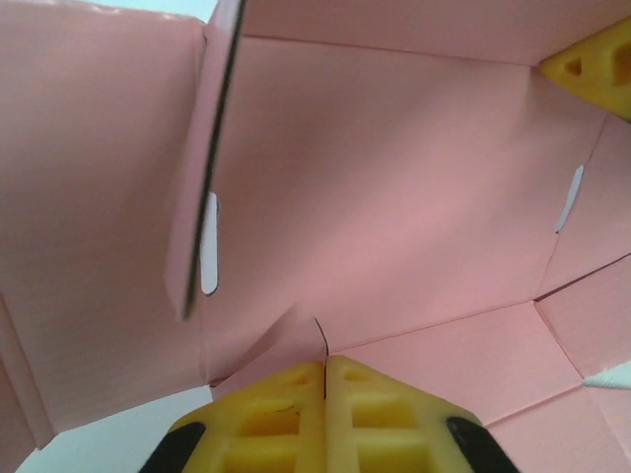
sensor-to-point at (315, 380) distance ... 7.9 centimetres
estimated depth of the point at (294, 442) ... 5.9 centimetres
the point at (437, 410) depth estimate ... 6.6 centimetres
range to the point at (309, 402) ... 7.0 centimetres
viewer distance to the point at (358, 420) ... 7.1 centimetres
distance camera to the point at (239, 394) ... 7.3 centimetres
